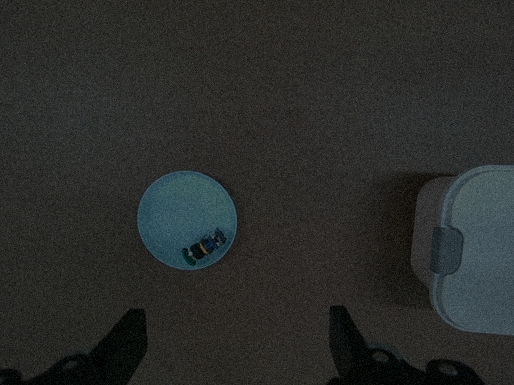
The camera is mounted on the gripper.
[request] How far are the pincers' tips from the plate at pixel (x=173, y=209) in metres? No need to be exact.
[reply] 0.44m
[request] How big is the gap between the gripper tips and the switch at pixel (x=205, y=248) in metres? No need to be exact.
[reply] 0.39m
